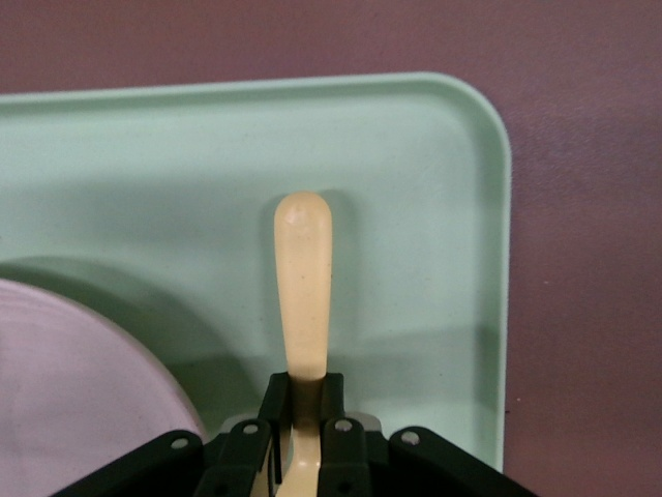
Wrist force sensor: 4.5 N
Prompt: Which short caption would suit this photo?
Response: A black gripper holds a pale yellow utensil over a mint green tray.

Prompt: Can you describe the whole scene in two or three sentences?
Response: A mint green tray with rounded corners rests on a reddish-brown surface. A black gripper reaches in from the bottom and holds a pale yellow utensil with its rounded handle pointing up the image. Part of a round, pale pink item shows at the lower left.

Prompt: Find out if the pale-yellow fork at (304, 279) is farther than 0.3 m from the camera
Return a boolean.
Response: false

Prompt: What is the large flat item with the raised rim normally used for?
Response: It is normally used for carrying or serving food and dishes.

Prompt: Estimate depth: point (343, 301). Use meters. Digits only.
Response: 0.171

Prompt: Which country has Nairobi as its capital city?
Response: Kenya

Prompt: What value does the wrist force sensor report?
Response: 4.5 N

